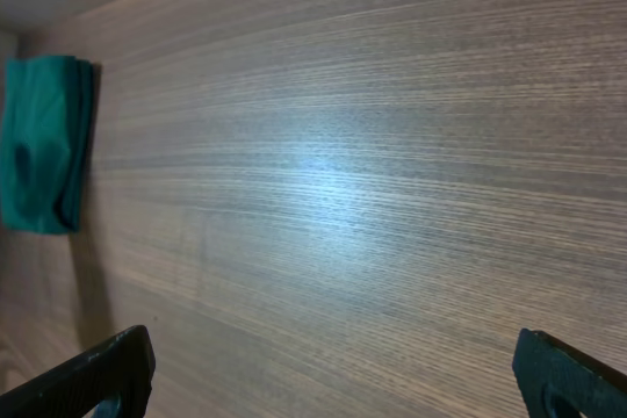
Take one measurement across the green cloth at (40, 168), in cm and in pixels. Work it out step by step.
True span ≈ 25.0 cm
Edges: (34, 231), (52, 55)
Span in the image = √((52 - 34)² + (231 - 55)²) = 177 px
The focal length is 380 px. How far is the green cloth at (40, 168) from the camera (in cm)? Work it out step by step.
Distance from the camera = focal length · true span / span in the image = 380 · 25.0 / 177 = 53.7 cm
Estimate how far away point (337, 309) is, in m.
0.293
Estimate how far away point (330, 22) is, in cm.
32.3
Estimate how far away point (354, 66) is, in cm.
30.6
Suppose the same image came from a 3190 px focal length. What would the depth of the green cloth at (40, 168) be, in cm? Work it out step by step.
Distance from the camera = focal length · true span / span in the image = 3190 · 25.0 / 177 = 450.6 cm
